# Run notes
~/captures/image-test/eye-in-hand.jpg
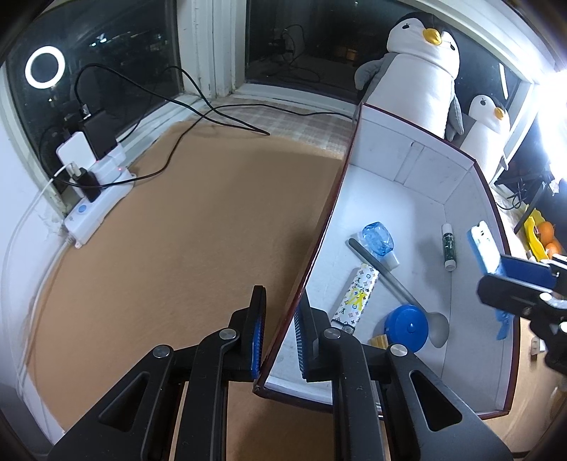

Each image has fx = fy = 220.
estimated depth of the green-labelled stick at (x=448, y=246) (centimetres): 22.3
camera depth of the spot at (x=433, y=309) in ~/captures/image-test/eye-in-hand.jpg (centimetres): 19.1
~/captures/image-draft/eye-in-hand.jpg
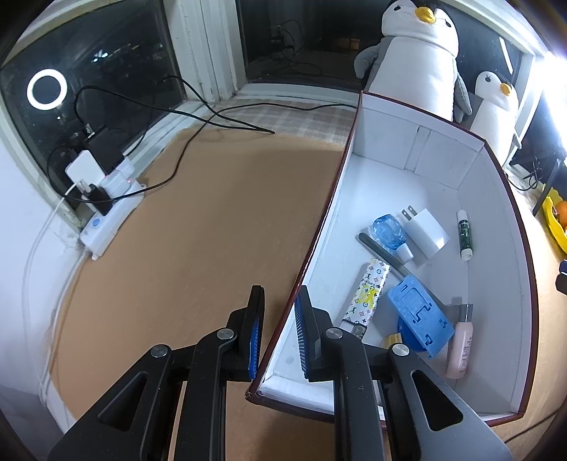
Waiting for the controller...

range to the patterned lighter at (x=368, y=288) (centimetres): 18.1
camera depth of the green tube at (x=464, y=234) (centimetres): 19.8
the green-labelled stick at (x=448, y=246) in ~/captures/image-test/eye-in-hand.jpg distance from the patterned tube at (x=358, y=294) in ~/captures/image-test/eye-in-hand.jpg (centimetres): 15.9
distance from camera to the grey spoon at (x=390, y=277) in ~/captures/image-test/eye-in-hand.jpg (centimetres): 20.8
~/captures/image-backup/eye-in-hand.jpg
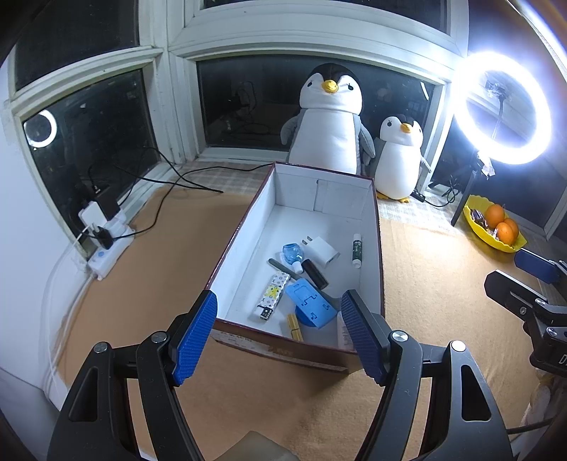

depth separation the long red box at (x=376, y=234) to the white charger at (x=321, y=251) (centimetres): 7.5
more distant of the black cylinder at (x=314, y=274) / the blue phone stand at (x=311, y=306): black cylinder
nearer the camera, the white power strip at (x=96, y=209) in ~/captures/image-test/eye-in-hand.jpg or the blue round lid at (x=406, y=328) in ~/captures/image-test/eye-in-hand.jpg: blue round lid
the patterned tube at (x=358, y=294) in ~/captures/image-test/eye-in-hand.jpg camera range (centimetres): 18.8
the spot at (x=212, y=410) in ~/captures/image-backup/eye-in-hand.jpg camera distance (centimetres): 20.0
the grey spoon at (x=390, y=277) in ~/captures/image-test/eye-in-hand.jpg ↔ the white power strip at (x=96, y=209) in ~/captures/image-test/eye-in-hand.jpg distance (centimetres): 36.7
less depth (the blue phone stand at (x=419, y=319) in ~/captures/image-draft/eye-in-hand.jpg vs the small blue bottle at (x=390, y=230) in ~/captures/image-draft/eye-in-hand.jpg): blue phone stand
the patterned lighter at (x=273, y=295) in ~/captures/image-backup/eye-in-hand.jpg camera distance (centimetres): 31.0
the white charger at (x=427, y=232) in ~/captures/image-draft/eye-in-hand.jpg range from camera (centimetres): 19.2
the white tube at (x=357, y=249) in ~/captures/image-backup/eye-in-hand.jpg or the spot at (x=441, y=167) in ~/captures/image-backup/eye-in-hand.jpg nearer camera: white tube at (x=357, y=249) in ~/captures/image-backup/eye-in-hand.jpg
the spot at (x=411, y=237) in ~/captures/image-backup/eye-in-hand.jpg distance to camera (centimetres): 40.8
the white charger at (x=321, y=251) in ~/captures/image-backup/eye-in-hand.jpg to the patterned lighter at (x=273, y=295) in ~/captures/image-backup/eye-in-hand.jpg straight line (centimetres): 10.7
